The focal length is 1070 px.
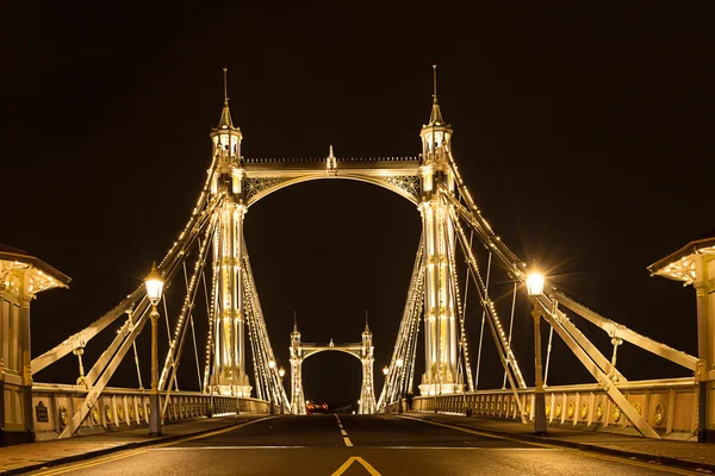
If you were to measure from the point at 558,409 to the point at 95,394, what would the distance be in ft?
32.6

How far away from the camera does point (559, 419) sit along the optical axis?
2347 centimetres

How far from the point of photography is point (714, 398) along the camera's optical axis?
16.0 m

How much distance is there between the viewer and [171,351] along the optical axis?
99.0ft

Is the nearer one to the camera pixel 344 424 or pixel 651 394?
pixel 651 394

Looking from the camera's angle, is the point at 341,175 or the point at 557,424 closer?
the point at 557,424

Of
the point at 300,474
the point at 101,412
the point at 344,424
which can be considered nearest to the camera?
the point at 300,474

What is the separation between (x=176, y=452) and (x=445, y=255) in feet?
93.6

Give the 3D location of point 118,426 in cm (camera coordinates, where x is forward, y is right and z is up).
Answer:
(2273, -508, -401)

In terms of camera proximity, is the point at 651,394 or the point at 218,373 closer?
the point at 651,394

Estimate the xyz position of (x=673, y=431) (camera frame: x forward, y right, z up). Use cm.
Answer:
(1736, 513, -314)

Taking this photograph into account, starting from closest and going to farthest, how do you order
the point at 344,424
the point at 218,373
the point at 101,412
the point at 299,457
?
the point at 299,457
the point at 101,412
the point at 344,424
the point at 218,373

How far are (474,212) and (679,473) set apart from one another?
81.6 feet

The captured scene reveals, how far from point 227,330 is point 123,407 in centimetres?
2064

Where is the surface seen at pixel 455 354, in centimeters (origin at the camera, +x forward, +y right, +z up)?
(4309, 396, -468)

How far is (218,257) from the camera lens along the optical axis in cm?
4519

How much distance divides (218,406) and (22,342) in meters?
20.5

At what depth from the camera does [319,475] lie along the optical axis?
11.9 metres

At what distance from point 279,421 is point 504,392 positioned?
782 centimetres

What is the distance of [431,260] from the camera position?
145 feet

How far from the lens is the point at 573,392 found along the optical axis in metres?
22.2

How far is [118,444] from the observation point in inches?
668

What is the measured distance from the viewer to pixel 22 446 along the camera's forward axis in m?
16.4
